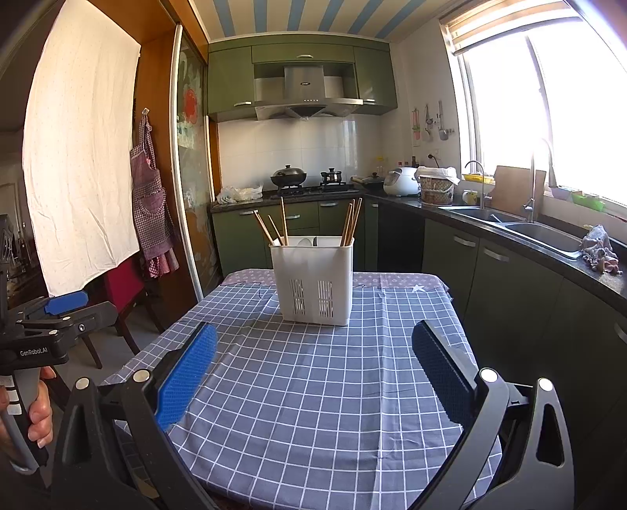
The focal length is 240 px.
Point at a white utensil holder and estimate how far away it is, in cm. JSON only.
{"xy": [314, 277], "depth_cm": 41.4}
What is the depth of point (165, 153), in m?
1.127
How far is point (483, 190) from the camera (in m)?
1.105
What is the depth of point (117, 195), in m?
0.945
